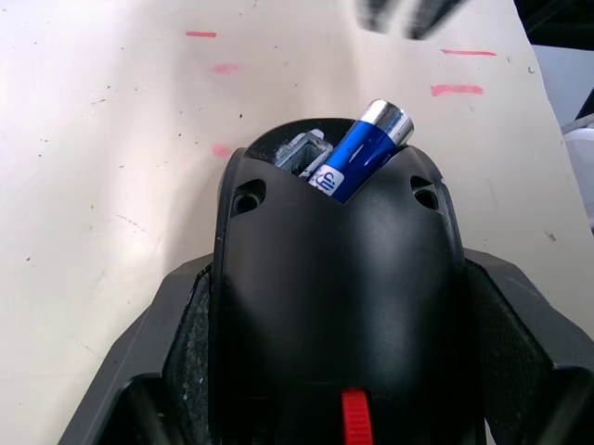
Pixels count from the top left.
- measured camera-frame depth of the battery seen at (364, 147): 90 mm.
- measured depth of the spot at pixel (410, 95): 129 mm.
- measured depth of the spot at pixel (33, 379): 86 mm.
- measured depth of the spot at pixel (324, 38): 136 mm.
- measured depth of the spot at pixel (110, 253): 99 mm.
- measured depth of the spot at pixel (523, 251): 107 mm.
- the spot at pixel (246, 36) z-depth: 134 mm.
